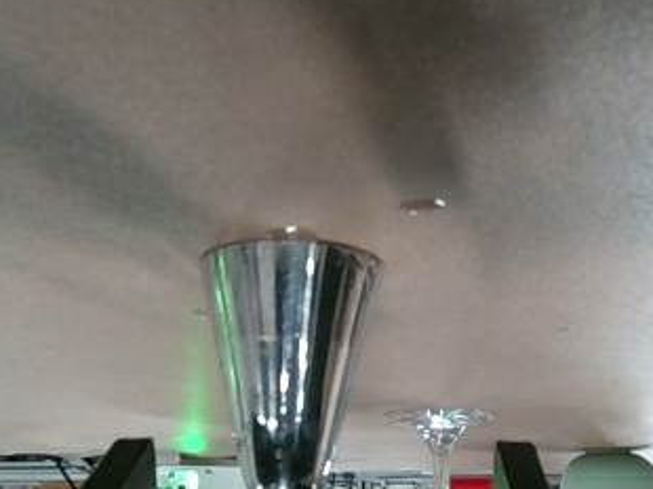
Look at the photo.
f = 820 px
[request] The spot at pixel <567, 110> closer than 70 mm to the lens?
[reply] No.
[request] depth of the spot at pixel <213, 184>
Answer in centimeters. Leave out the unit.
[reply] 13.8
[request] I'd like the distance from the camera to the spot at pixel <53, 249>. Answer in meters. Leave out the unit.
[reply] 0.173
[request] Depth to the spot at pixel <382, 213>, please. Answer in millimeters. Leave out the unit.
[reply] 152
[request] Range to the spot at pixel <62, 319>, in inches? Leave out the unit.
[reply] 9.5
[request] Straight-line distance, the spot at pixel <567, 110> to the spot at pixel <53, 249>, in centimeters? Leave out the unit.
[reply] 11.1
